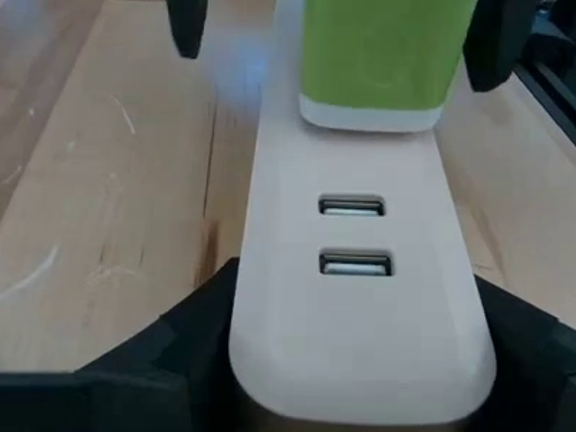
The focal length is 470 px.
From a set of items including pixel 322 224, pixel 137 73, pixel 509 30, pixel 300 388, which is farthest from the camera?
pixel 137 73

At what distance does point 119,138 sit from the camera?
185mm

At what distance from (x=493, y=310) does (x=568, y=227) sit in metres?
0.109

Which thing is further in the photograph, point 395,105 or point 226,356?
point 395,105

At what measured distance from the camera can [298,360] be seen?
6.8 cm

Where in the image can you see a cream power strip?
[358, 274]

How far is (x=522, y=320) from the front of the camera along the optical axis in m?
0.076

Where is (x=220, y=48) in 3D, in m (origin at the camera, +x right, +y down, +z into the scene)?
(-0.035, -0.087, 0.239)

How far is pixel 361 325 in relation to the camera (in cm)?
7.4

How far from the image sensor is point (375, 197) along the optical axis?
95mm

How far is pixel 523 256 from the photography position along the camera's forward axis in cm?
15.5

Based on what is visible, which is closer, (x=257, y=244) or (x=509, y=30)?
(x=257, y=244)

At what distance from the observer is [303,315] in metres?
0.074

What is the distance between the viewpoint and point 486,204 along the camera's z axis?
0.174 meters

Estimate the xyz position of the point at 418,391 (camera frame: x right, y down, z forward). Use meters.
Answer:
(0.019, 0.025, 0.068)

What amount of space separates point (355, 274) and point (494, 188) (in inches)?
4.78

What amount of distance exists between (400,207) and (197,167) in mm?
103

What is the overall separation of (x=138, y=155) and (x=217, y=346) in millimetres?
126
